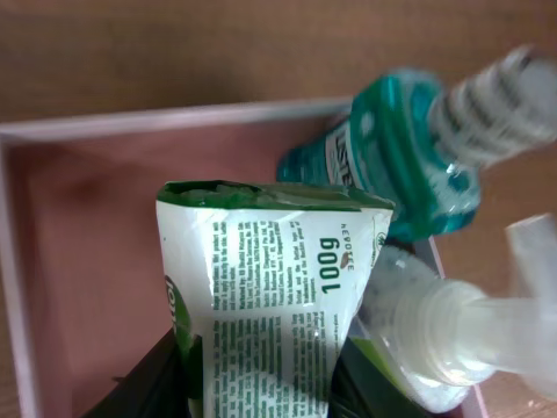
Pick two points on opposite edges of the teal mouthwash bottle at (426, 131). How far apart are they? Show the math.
True size ≈ 6.6 cm
Edge pixels: (381, 77), (479, 195)
Apparent size = √((479 − 381)² + (195 − 77)²) = 153 px
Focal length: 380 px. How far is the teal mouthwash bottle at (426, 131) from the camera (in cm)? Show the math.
Depth = focal length × true size ÷ apparent size = 380 × 6.6 ÷ 153 = 16.4 cm
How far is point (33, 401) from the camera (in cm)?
13.1
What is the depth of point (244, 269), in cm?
6.6
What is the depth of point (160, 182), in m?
0.251
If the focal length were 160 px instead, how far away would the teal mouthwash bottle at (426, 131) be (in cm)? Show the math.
Depth = focal length × true size ÷ apparent size = 160 × 6.6 ÷ 153 = 6.9 cm
